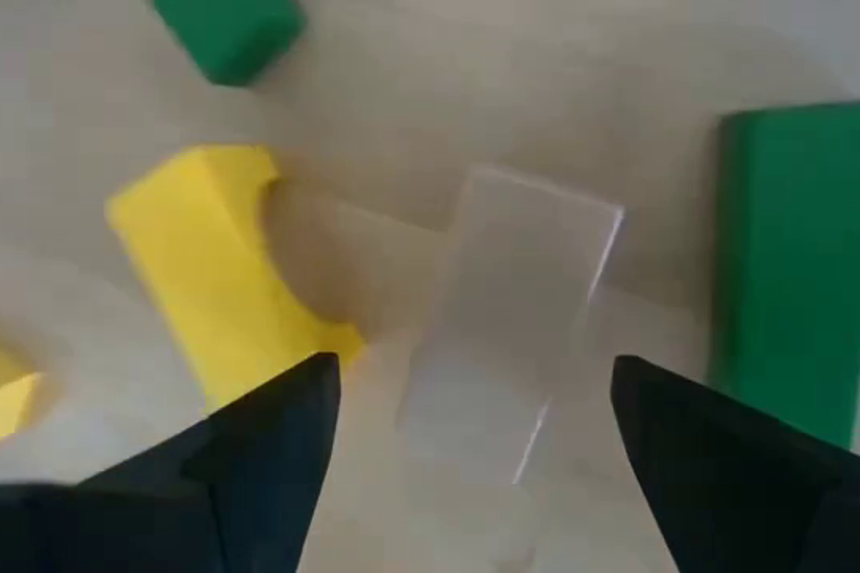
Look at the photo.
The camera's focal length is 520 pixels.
**In a mirrored, selfie-style preview of this shot, which way from the green bar at 800,239 is the yellow arch block at 214,263: right or left?
A: right B: left**
A

**To bring the green bar at 800,239 horizontally closer to the tan block at 518,311, is moving it rightward in the image the wrong way?
A: no B: yes**
B

**Told to pick the object farther left in the photo, which should the robot choose: the yellow arch block at 214,263 or the tan block at 518,311?
A: the tan block B: the yellow arch block**
B

